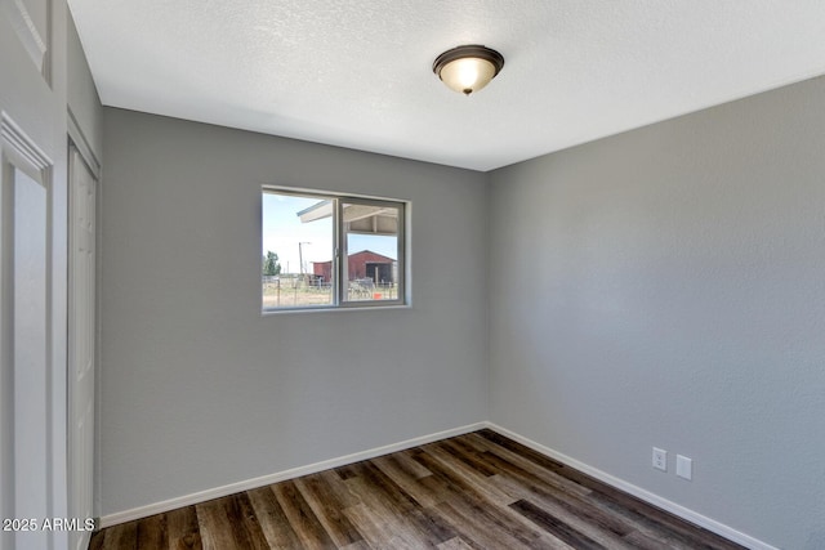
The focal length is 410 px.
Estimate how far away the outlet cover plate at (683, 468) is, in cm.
240.0
